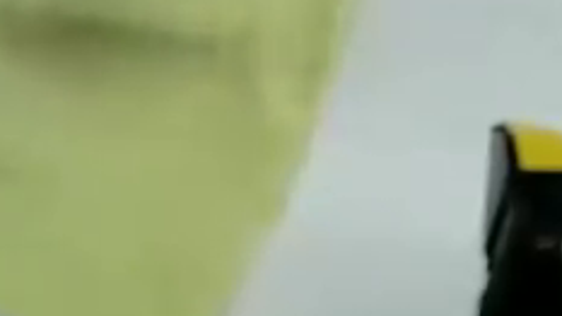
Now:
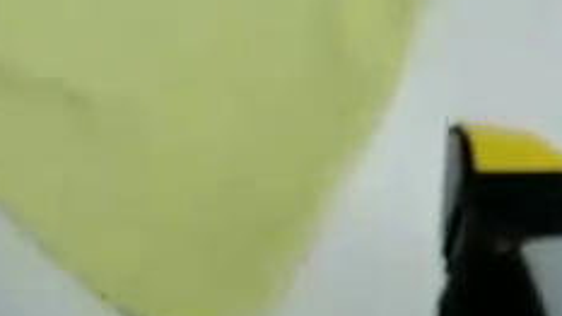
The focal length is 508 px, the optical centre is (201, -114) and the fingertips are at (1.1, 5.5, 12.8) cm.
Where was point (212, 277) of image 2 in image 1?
out of view
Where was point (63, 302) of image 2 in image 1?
out of view
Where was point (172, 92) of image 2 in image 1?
[99, 154]
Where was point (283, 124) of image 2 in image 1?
[204, 177]
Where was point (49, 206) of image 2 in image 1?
out of view
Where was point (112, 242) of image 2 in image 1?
[46, 295]
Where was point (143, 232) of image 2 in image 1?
[74, 286]
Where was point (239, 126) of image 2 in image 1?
[163, 182]
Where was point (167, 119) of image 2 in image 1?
[95, 179]
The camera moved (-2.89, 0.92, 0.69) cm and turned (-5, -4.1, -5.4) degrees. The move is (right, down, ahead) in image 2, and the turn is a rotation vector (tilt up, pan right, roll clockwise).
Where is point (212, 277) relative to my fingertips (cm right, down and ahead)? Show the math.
Same point in image 1: out of view, so can't triangulate
Depth by eye ≈ 13.8 cm
Right of the camera ≈ 0.4 cm
Down from the camera ≈ 13.6 cm
Offset = (right, down, depth) - fingertips = (0.4, 13.6, 13.8) - (1.1, 5.5, 12.8) = (-0.7, 8.1, 1.0) cm
Would the fingertips close on that exact spot? no
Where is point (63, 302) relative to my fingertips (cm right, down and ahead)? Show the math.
Same point in image 1: out of view, so can't triangulate
Depth by eye ≈ 14.1 cm
Right of the camera ≈ -5.3 cm
Down from the camera ≈ 16.0 cm
Offset = (right, down, depth) - fingertips = (-5.3, 16.0, 14.1) - (1.1, 5.5, 12.8) = (-6.4, 10.5, 1.3) cm
Would the fingertips close on that exact spot? no
